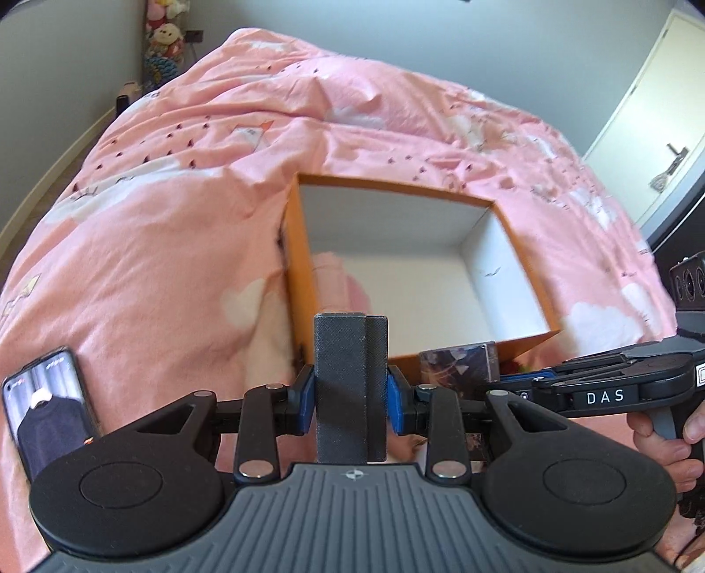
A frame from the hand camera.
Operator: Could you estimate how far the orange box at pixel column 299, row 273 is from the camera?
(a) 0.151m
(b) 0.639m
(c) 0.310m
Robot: (c) 0.310m
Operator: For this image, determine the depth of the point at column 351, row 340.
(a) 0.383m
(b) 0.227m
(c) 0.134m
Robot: (c) 0.134m
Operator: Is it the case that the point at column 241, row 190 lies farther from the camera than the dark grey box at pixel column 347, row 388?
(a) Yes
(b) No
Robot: (a) Yes
